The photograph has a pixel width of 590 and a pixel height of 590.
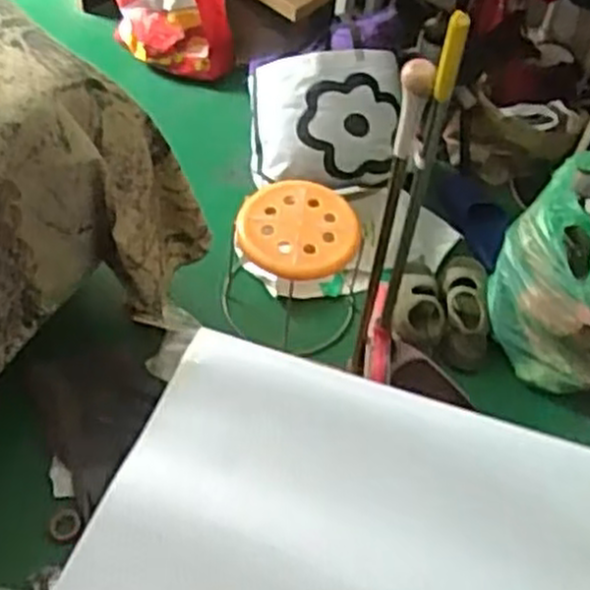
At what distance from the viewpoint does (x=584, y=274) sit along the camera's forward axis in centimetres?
131.9

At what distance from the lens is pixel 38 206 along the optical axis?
1176 mm

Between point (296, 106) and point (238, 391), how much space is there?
1.240m

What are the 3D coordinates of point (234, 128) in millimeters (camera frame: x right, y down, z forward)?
(-160, -438, 2001)

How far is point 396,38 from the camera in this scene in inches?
72.63

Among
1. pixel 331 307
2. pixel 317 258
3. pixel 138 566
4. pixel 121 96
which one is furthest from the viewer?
pixel 331 307

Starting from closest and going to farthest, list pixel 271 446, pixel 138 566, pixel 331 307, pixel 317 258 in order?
pixel 138 566 → pixel 271 446 → pixel 317 258 → pixel 331 307

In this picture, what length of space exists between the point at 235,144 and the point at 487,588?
1.648 metres

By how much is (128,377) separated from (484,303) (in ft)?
2.478

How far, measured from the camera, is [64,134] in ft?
3.551

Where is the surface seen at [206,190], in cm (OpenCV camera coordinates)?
(-22.6, -27.2, 198.4)

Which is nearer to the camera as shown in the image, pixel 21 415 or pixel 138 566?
pixel 138 566

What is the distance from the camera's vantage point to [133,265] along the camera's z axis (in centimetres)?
129.4

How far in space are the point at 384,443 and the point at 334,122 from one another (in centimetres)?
126.7

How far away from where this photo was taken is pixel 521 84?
1.919m

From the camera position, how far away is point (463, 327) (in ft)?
5.382

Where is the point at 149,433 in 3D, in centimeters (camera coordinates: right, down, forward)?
(-8.8, 8.1, 49.5)

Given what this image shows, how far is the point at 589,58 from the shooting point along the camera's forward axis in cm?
194.7

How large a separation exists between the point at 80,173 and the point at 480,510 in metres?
0.848

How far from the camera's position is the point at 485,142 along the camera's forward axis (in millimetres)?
1971

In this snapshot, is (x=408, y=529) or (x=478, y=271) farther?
(x=478, y=271)

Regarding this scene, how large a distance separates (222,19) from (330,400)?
1.785 metres

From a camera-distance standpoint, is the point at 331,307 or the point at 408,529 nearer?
the point at 408,529
